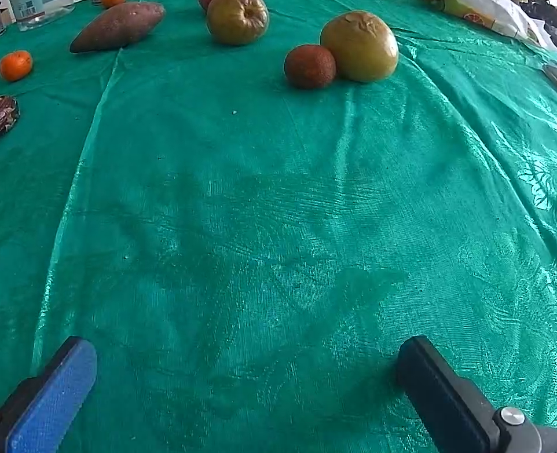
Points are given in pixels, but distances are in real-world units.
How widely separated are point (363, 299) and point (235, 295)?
47 millimetres

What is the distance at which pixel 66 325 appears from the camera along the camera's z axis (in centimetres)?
11.2

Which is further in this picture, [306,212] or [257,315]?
[306,212]

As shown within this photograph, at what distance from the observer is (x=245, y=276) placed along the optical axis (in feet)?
0.428

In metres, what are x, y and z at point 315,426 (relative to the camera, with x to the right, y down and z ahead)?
(0.013, 0.061, 0.098)

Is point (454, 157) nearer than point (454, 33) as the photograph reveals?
Yes

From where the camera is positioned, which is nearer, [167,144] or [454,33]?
[167,144]

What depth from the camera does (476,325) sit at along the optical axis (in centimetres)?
12.0

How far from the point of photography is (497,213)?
15.7cm

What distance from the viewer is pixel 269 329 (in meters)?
0.118

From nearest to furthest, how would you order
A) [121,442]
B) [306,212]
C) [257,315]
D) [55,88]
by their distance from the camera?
1. [121,442]
2. [257,315]
3. [306,212]
4. [55,88]

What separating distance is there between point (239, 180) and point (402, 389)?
0.363 ft

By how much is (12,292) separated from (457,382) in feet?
0.540

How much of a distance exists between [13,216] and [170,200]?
0.085 metres

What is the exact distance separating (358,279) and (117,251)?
96mm

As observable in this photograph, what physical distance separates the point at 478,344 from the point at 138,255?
13.8cm

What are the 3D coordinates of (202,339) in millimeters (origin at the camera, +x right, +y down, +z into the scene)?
(-25, 38, 114)

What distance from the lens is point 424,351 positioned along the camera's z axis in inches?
3.75

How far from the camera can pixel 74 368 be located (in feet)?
0.283

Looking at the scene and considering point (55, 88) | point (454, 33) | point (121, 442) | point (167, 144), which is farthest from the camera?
point (454, 33)

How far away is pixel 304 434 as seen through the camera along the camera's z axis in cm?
9.6

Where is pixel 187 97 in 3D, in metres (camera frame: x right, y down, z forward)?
(-0.055, -0.080, 0.205)

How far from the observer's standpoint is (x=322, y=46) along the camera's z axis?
0.212m
